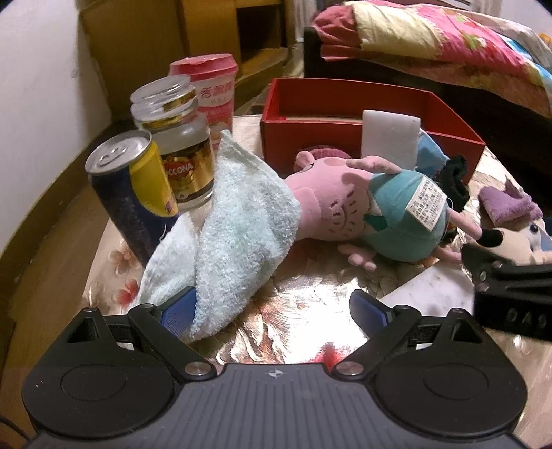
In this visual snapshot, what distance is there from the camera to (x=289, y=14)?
1197 mm

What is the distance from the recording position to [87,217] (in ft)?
2.181

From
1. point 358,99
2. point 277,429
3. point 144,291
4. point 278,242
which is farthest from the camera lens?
point 358,99

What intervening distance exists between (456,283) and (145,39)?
3.037 feet

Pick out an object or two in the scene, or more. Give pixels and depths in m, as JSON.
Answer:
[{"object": "glossy floral table", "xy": [311, 321], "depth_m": 0.187}, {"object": "towel", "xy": [238, 224], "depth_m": 0.166}, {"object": "pig plush", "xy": [332, 203], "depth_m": 0.183}]

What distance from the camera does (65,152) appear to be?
663 mm

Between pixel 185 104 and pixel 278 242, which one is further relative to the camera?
pixel 185 104

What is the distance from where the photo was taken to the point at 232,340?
0.583ft

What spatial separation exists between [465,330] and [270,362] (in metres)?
0.135

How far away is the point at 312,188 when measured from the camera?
0.610ft

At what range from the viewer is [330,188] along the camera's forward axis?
0.184 meters

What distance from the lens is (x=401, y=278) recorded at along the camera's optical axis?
0.673 feet

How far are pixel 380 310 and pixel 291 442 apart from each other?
7.5cm

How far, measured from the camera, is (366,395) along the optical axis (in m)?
0.048

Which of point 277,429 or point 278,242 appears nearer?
point 277,429

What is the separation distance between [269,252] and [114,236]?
0.184 metres

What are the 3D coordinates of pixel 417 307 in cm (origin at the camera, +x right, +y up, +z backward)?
(10.7, -5.6, -16.6)

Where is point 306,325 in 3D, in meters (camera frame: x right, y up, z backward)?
(0.023, -0.070, -0.185)
